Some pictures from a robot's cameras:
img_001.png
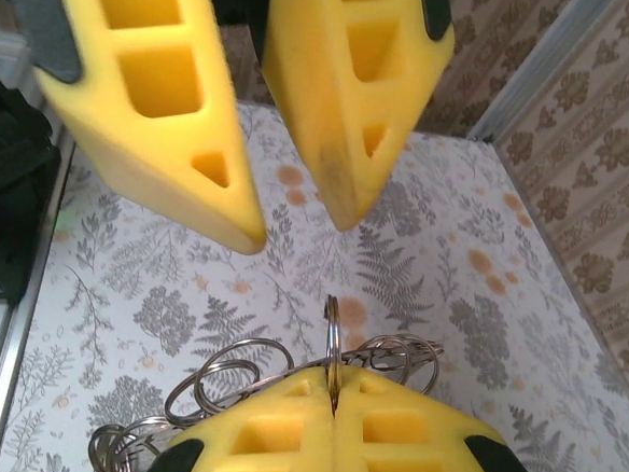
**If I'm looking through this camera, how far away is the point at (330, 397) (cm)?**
7.7 cm or so.

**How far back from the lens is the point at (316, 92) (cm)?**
The point at (316, 92) sits about 8.3 cm away.

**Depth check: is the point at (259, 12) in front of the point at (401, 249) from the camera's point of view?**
Yes.

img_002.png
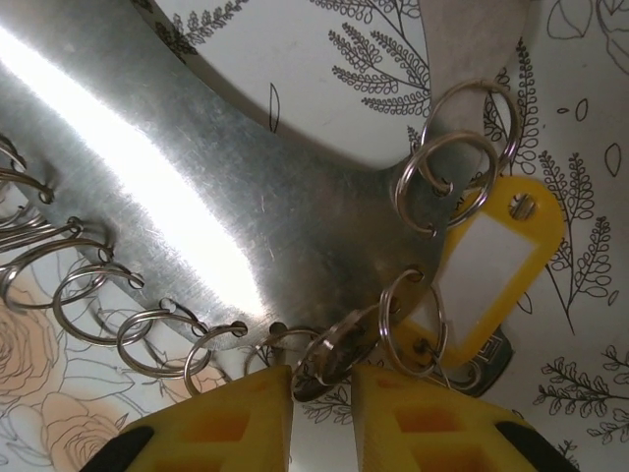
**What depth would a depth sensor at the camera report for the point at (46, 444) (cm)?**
That's 10.9 cm.

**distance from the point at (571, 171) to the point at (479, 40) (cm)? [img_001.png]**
roughly 27.4 cm

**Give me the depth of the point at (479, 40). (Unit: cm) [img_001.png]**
Estimated at 70.7 cm.

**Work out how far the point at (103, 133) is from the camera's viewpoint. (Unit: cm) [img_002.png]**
The point at (103, 133) sits about 8.9 cm away.

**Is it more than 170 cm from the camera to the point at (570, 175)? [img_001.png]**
No.

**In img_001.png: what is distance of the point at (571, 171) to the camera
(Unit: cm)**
Estimated at 70.0 cm.

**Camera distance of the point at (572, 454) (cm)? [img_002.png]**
Maybe 9.9 cm.

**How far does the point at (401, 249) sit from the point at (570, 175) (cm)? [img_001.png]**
Around 35.9 cm.

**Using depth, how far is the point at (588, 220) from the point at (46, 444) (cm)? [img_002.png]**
Estimated: 15.5 cm.

